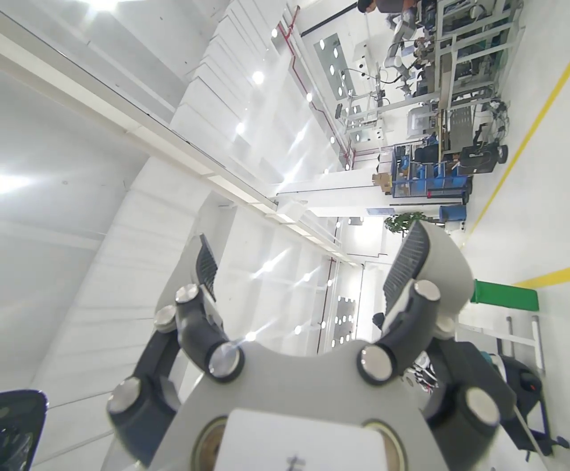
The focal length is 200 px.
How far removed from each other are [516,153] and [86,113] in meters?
4.97

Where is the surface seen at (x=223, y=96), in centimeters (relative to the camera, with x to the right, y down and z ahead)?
(-157.2, -247.7, 397.2)

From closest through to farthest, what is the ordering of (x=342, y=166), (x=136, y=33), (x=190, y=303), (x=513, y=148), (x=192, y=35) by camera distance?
1. (x=190, y=303)
2. (x=513, y=148)
3. (x=136, y=33)
4. (x=192, y=35)
5. (x=342, y=166)

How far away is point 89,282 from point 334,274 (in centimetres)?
731.7

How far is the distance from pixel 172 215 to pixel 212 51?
3.10 meters

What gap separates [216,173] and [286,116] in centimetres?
381.5

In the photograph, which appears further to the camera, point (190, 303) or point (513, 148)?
point (513, 148)

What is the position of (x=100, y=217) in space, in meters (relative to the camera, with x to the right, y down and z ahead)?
(-3.091, -0.038, 3.053)

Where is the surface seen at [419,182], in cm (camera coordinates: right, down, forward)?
(265.3, -85.2, 448.3)

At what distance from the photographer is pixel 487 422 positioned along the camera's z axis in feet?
0.20

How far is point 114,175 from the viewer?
323.1 centimetres

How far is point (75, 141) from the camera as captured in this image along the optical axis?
9.543ft

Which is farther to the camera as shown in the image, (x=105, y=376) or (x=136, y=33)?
(x=136, y=33)

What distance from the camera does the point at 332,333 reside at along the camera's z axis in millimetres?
7619

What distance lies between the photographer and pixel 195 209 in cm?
380.5

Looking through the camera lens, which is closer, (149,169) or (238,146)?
(149,169)

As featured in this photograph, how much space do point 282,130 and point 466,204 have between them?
5264 mm

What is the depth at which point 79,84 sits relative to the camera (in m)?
1.90

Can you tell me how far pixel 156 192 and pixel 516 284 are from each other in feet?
15.91

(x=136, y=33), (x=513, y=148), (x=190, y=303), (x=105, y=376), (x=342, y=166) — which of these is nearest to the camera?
(x=190, y=303)

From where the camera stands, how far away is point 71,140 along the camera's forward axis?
9.448 feet

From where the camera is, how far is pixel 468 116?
3.16 meters

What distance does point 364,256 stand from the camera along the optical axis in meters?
8.00
